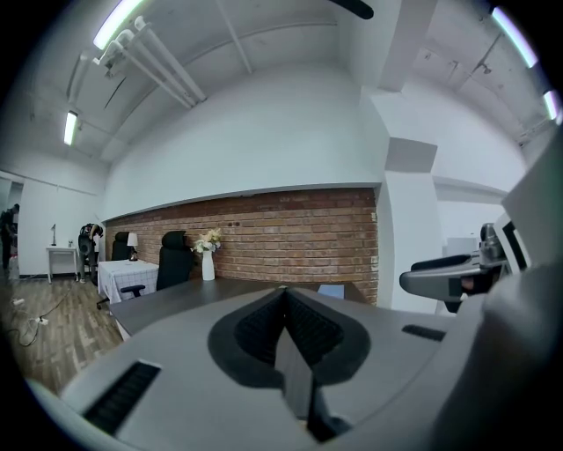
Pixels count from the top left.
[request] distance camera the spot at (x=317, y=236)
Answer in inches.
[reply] 35.9 inches
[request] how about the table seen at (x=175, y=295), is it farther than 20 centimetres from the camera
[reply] Yes
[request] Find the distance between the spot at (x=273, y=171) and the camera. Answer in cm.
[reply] 86.8 centimetres
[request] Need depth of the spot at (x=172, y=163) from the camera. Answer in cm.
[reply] 110.7 centimetres
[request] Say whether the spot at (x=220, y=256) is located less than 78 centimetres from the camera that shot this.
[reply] No
